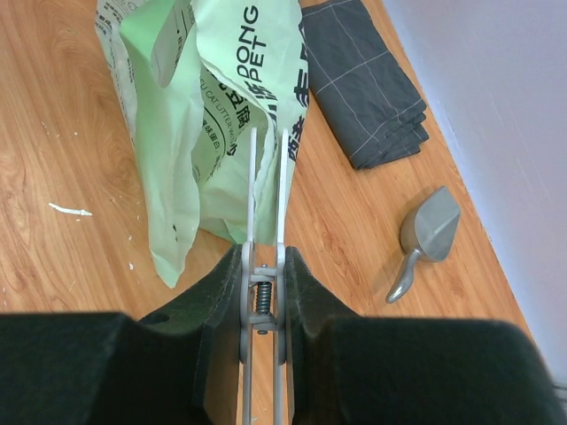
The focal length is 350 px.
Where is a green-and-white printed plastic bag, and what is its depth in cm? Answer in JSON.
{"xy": [178, 75], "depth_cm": 16.1}
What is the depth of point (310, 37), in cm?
47.5
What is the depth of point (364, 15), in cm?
54.0
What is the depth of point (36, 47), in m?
0.317
